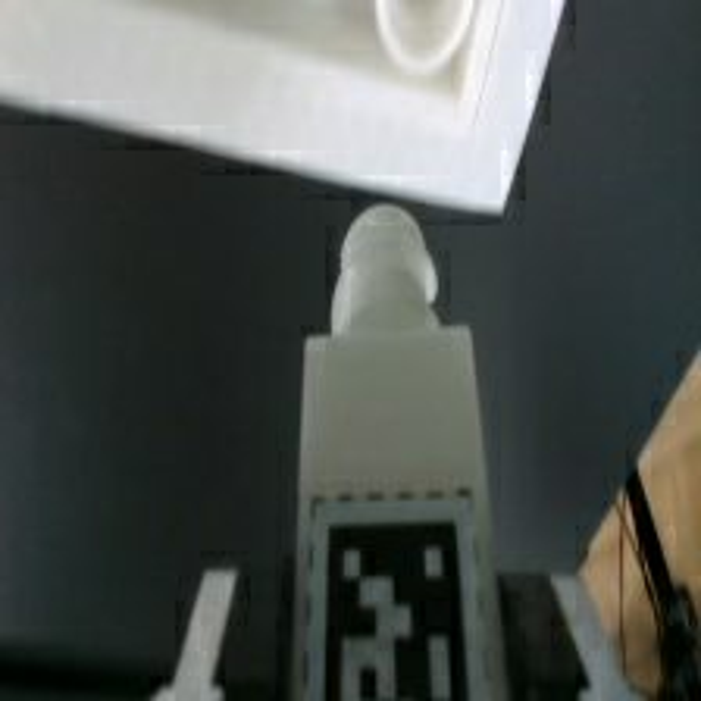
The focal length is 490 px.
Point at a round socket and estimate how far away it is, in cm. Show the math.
Location: (427, 29)
Edge pixels: (383, 39), (461, 39)
Size in the image = 461 − 383 = 78 px
Actual size ≈ 2.8 cm
Depth = focal length × actual size ÷ size in the image = 490 × 2.8 ÷ 78 = 17.6 cm
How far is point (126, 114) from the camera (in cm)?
17.6
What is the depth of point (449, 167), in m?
0.191
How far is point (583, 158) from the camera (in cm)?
22.6
